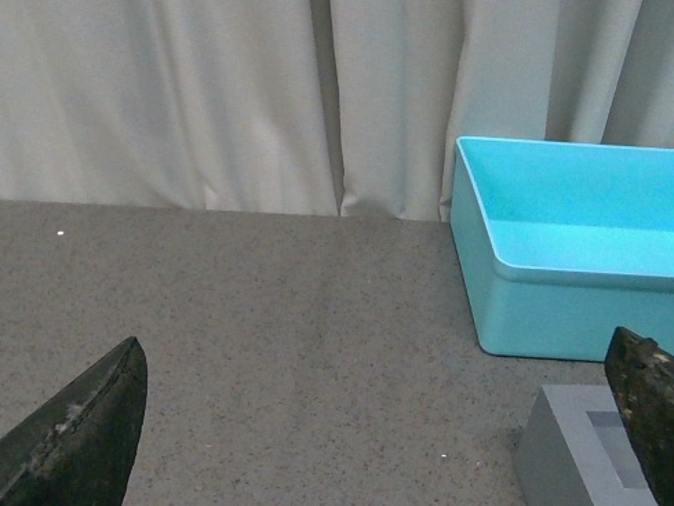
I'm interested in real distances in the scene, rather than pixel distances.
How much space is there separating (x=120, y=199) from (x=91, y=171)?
1.80 inches

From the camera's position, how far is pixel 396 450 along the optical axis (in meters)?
0.394

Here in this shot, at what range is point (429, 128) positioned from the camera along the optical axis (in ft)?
2.020

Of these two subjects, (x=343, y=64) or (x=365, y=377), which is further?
(x=343, y=64)

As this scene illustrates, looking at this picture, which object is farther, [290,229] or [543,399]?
[290,229]

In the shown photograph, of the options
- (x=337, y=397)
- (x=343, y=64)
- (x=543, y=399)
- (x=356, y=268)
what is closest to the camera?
(x=543, y=399)

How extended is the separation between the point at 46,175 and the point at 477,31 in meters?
0.512

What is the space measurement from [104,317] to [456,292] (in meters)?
0.337

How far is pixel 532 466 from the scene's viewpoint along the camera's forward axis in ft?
1.171

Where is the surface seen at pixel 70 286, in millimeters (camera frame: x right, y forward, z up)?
(-262, 530, -32)

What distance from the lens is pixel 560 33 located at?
55.3 centimetres

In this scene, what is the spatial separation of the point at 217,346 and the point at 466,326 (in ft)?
0.740

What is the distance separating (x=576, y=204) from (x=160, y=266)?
1.559 ft

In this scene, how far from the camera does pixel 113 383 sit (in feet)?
0.270

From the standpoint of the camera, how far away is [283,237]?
0.619 metres

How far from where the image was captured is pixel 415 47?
561mm

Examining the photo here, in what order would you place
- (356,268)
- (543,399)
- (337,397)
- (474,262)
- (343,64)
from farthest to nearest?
(356,268), (343,64), (474,262), (337,397), (543,399)

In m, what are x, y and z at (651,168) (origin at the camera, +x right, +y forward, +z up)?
(0.352, 0.624, 0.094)

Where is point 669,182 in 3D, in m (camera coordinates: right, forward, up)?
(0.377, 0.633, 0.080)

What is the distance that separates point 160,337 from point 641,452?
43.9 cm

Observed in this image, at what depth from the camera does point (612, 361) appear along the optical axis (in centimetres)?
10.0

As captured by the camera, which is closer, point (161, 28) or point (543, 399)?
point (543, 399)

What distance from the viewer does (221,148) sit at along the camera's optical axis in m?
0.622
